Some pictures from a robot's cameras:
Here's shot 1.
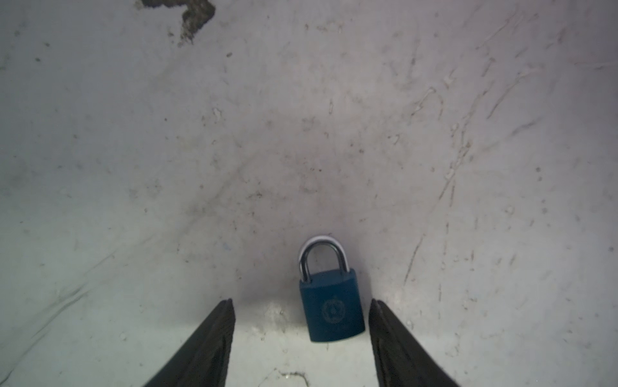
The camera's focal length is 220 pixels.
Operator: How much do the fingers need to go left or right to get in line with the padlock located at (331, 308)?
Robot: 1.2 cm right
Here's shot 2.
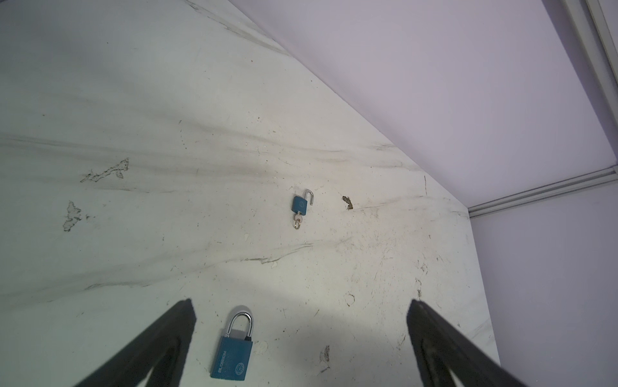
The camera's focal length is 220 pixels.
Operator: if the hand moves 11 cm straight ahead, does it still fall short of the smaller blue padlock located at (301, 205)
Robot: yep
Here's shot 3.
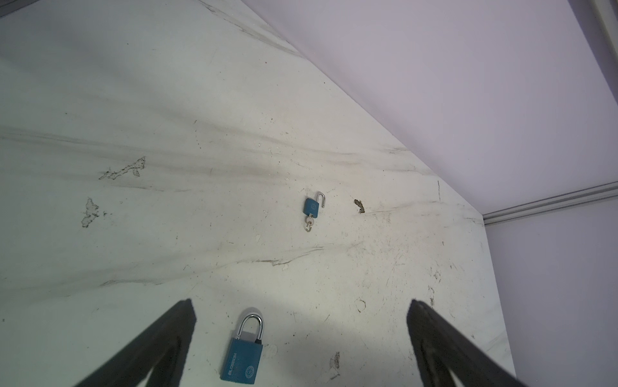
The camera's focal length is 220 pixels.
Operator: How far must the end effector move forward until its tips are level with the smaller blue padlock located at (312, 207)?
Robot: approximately 24.9 cm
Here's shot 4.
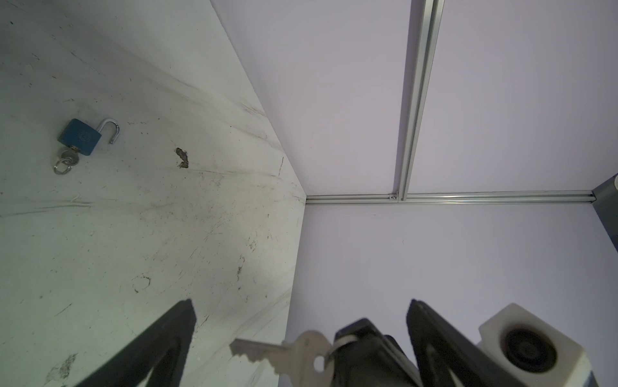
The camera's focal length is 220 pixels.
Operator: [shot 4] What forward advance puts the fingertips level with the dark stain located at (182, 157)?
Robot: approximately 26.5 cm
